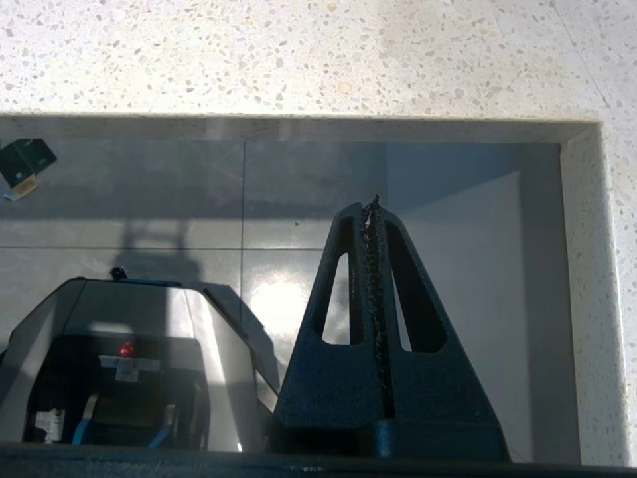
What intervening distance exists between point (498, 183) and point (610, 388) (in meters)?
0.219

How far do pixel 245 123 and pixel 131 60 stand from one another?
6.5 centimetres

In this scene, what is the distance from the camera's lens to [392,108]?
220mm

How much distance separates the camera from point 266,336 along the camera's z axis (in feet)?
3.343

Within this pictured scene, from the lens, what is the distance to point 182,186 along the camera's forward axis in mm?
1062

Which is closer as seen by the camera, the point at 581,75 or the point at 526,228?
the point at 581,75

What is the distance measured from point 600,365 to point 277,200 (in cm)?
89.0

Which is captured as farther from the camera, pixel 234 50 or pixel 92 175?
pixel 92 175

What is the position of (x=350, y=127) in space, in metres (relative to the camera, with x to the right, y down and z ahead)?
(0.017, -0.059, 0.227)

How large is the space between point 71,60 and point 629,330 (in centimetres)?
31.5

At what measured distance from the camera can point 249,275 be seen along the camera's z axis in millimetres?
1036

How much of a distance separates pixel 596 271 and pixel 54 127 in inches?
11.99

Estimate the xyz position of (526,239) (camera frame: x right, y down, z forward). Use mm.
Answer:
(171, 1, 349)

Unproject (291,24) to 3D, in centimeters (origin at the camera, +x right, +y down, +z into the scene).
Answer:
(-1.4, -11.2, 22.4)

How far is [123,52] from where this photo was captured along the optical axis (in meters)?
0.221

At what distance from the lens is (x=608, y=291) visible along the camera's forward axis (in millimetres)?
220

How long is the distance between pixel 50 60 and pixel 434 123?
0.657ft

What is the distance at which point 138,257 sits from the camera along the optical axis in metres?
1.035

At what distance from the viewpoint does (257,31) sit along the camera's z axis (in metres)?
0.223

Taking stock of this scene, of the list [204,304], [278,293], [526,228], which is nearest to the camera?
[526,228]

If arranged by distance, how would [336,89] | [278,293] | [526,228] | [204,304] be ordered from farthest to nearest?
[278,293] → [204,304] → [526,228] → [336,89]

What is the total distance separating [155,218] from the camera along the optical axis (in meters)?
1.050
